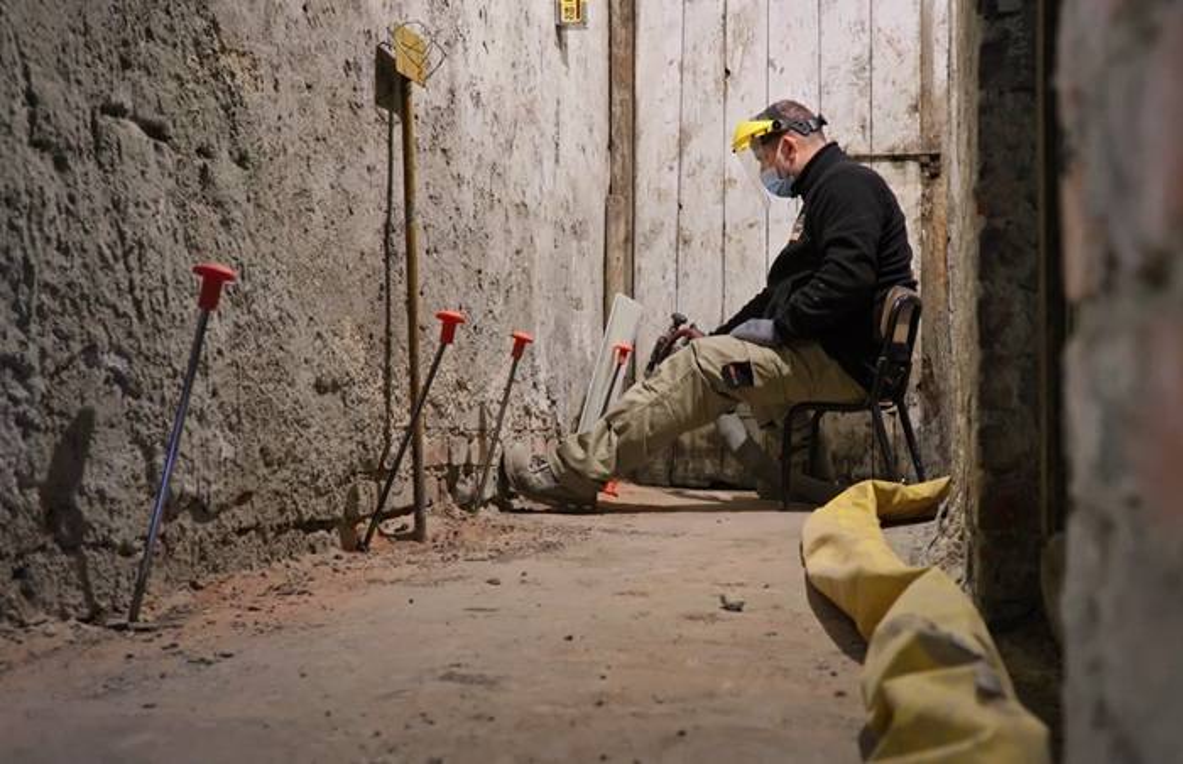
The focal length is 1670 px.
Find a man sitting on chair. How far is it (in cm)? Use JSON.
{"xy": [768, 328], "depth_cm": 468.5}
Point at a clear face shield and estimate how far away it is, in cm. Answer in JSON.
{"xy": [757, 159], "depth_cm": 495.9}
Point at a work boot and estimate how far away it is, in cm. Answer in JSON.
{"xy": [541, 480], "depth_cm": 464.2}
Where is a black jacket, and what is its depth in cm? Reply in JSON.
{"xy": [837, 264], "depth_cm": 455.3}
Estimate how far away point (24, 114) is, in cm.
295.7
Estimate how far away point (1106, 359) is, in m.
2.167
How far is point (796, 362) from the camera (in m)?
4.674
